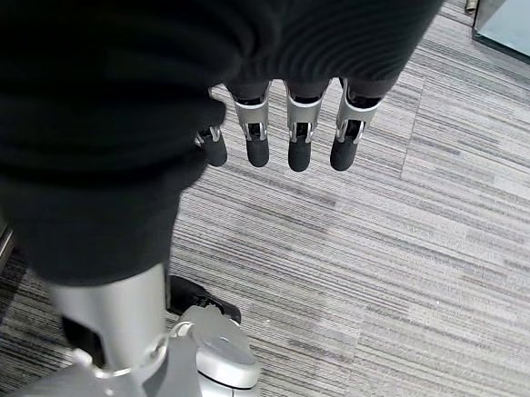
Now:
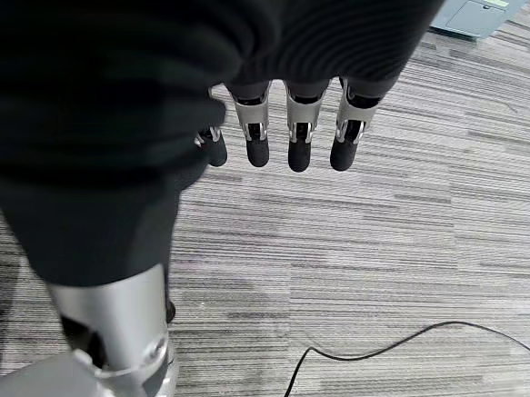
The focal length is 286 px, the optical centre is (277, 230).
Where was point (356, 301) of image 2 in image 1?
[432, 369]
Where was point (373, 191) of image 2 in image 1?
[479, 249]
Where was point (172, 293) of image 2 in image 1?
[241, 302]
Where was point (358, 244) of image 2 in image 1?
[449, 306]
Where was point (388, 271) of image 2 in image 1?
[477, 346]
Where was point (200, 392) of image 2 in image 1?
out of view
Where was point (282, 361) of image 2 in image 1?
out of view
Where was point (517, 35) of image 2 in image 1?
out of view
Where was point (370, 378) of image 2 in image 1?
out of view
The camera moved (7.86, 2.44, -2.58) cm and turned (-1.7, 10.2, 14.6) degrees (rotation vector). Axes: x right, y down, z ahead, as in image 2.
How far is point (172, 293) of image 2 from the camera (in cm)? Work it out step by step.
Match in image 1: (241, 302)
Lens distortion: small
Without the rotation = (241, 302) rotated by (1.7, -10.2, -14.6) degrees = (208, 309)
Shift in x = 208 - 172 = 36 px
Pixels from centre = 208 - 277 = -69 px
Depth = (focal length * move right - pixels from centre * move ahead) / shift = (286 * 7.86 - (-69) * (-2.58)) / 36 = (2247.96 - 178.02) / 36 = 2069.94 / 36 = 57.5 cm
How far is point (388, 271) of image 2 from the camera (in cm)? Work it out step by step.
Match in image 1: (477, 346)
Lens distortion: small
Without the rotation = (477, 346) rotated by (1.7, -10.2, -14.6) degrees = (426, 283)
Shift in x = 426 - 388 = 38 px
Pixels from centre = 426 - 277 = 149 px
Depth = (focal length * move right - pixels from centre * move ahead) / shift = (286 * 7.86 - 149 * (-2.58)) / 38 = (2247.96 - (-384.42)) / 38 = 2632.38 / 38 = 69.3 cm
